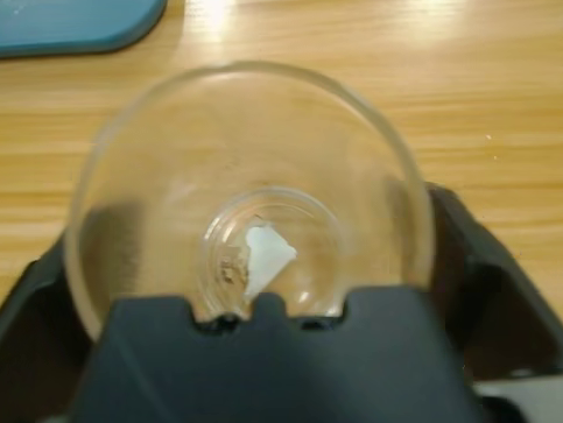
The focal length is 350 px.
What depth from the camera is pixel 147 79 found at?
175 millimetres

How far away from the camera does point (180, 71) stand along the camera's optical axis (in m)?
0.175

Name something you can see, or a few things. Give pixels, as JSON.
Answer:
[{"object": "small clear glass cup", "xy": [248, 206]}]

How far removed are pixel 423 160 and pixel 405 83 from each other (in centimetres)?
3.8

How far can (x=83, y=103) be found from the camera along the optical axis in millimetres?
174

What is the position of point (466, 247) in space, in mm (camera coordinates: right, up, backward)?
(43, -8, -83)

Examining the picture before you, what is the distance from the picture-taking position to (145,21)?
17.7cm

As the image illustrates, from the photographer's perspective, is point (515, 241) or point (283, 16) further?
point (283, 16)

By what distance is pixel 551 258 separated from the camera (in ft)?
0.462

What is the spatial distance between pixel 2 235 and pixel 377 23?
20.8cm

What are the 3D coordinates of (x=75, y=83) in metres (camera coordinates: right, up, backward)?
(-0.108, 0.067, -0.178)

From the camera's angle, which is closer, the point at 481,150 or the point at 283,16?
the point at 481,150

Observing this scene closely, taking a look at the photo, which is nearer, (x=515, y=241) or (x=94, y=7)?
(x=515, y=241)

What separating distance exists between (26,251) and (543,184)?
0.231 meters

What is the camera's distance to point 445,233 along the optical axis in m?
0.092

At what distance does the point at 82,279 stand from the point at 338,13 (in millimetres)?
167

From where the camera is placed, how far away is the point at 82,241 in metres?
0.087

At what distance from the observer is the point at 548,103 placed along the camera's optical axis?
157 mm
